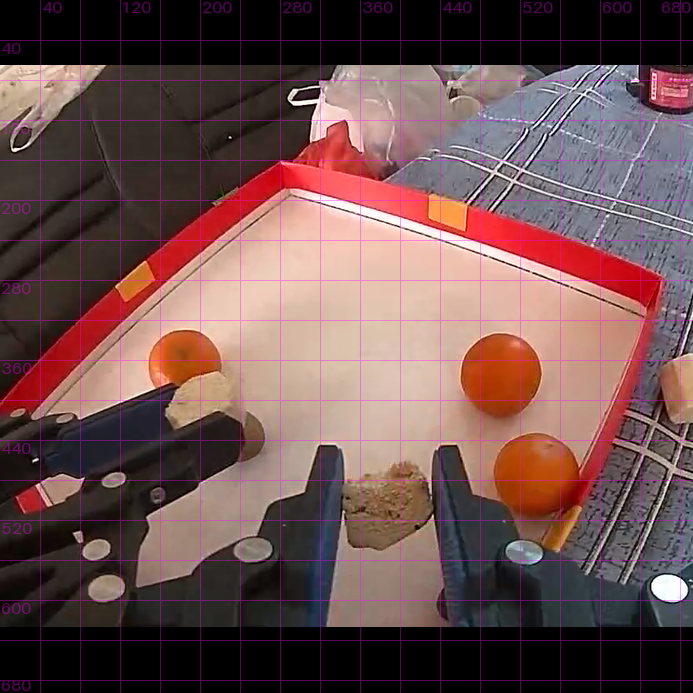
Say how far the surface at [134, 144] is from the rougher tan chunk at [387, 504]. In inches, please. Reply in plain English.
Straight-line distance, the surface at [134, 144] to the rougher tan chunk at [387, 504]: 38.5 inches.

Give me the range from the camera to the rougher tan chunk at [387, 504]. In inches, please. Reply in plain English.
The camera is separated from the rougher tan chunk at [387, 504] by 4.5 inches.

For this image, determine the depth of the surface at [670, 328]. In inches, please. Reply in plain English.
The camera is separated from the surface at [670, 328] by 8.0 inches.

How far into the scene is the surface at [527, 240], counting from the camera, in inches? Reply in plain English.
The distance from the camera to the surface at [527, 240] is 9.3 inches.

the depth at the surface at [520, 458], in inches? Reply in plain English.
The range from the camera to the surface at [520, 458] is 6.2 inches.

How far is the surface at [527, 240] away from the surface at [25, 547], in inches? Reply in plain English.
As the crow flies, the surface at [527, 240] to the surface at [25, 547] is 9.8 inches.

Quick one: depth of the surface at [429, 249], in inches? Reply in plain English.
The distance from the camera to the surface at [429, 249] comes out to 10.7 inches.

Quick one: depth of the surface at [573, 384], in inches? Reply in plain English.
The surface at [573, 384] lies at roughly 7.8 inches from the camera.

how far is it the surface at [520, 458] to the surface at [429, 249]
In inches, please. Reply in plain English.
The straight-line distance between the surface at [520, 458] and the surface at [429, 249] is 5.9 inches.

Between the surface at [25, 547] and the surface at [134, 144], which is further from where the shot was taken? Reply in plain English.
Of the surface at [134, 144] and the surface at [25, 547], the one with the larger depth is the surface at [134, 144].

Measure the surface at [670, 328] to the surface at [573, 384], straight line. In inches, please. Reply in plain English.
A string stretched from the surface at [670, 328] to the surface at [573, 384] would measure 2.6 inches.

